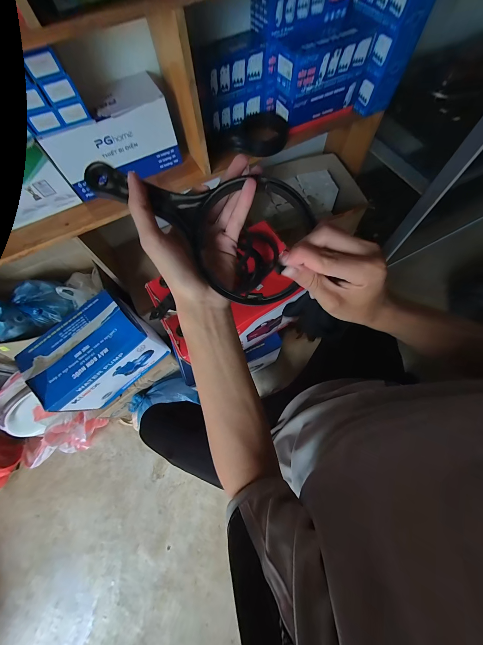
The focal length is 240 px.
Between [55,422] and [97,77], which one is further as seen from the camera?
[55,422]

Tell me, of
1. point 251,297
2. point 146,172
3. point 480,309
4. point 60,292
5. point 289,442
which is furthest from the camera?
point 480,309

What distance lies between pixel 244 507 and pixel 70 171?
0.750m

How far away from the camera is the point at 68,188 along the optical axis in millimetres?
583

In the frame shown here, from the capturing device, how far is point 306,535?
0.606ft

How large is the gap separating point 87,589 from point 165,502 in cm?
36.9

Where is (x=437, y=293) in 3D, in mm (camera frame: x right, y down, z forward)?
(999, -146, 1210)

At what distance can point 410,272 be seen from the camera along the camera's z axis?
1.227 m

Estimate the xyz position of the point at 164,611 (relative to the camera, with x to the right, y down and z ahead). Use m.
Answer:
(-0.262, 0.984, 0.808)

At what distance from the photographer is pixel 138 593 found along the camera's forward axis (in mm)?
823

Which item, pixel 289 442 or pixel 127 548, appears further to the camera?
pixel 127 548

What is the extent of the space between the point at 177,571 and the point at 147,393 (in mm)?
634

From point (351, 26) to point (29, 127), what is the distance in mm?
776

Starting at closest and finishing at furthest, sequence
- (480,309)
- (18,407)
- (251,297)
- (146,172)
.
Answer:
(251,297), (146,172), (18,407), (480,309)

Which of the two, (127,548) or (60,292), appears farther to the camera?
(127,548)

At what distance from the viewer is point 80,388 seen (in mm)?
667

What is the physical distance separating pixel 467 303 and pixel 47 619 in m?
1.996

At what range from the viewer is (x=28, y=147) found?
0.498 metres

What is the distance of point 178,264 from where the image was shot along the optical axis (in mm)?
235

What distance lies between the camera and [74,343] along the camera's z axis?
0.682 metres

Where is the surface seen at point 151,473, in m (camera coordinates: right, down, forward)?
(-0.373, 0.627, 0.984)

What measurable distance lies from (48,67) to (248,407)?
682mm

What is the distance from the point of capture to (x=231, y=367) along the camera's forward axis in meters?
0.265
